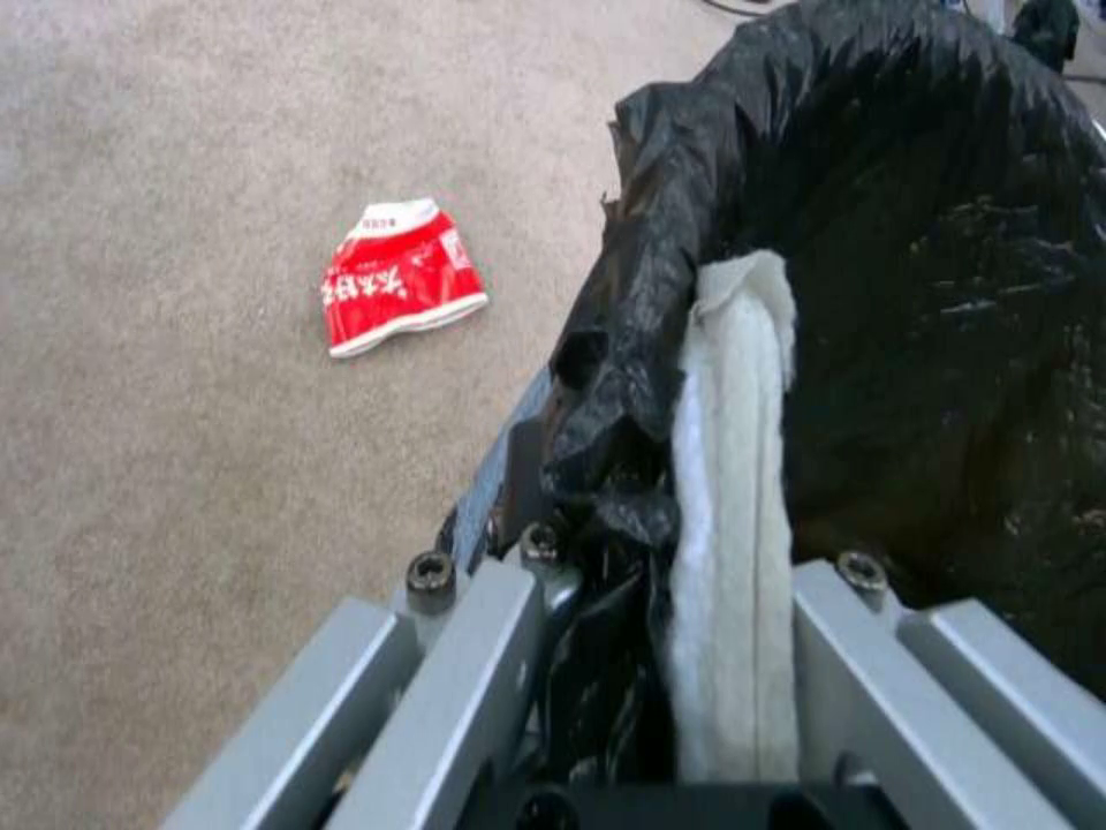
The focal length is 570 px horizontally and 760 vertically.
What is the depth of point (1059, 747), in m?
0.065
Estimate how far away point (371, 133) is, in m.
0.694
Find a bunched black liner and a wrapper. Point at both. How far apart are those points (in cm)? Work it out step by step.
Bunched black liner: at (622, 382), depth ~ 9.1 cm
Wrapper: at (398, 278), depth ~ 54.9 cm
Gap in the image plane ~ 18.7 cm
Depth gap = 54.9 - 9.1 = 45.8 cm
Straight-line distance = sqrt(gap in the image plane**2 + depth gap**2) = sqrt(18.7**2 + 45.8**2) = 49.5 cm
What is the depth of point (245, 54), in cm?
71.4
